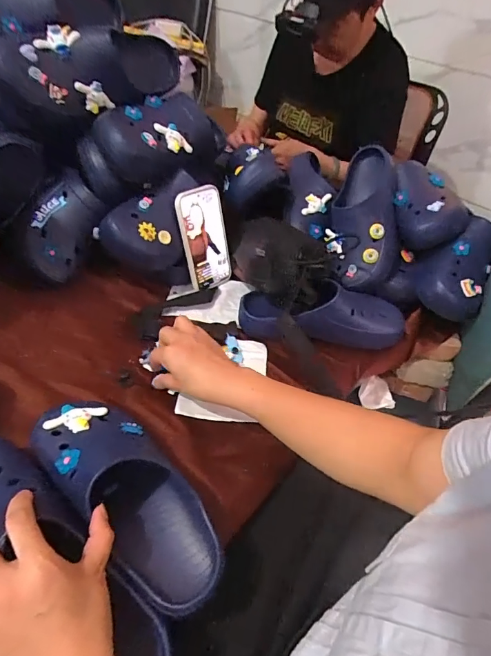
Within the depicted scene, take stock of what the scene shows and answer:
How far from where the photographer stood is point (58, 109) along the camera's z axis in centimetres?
56.2

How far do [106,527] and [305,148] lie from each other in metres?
0.93

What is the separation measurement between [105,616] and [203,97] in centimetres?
210.2

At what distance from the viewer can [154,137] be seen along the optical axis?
23.10 inches

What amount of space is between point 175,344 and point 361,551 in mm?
331

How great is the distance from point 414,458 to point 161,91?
0.66 meters

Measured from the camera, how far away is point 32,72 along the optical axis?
20.76 inches

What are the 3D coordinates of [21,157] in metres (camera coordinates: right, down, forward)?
(-0.343, -0.261, 0.611)

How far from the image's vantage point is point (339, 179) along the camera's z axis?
1068 millimetres

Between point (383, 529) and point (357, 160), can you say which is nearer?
point (383, 529)

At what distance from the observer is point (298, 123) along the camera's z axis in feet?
3.56

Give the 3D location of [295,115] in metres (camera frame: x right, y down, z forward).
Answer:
(0.136, -0.575, 1.083)

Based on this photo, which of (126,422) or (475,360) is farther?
(475,360)

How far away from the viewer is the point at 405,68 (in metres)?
1.20

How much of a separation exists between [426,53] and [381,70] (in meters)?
0.42

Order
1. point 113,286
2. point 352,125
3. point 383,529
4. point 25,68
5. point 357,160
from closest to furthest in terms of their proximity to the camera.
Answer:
point 383,529 → point 25,68 → point 113,286 → point 357,160 → point 352,125

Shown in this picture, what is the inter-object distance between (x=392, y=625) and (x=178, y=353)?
333 mm

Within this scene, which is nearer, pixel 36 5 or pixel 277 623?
pixel 277 623

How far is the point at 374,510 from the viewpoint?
48.5 centimetres

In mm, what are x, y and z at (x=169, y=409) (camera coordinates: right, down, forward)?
(-100, 106, 522)

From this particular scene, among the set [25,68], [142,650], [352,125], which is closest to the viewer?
[142,650]

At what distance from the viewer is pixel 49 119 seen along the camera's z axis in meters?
0.57

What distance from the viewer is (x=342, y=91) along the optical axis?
126.2 centimetres
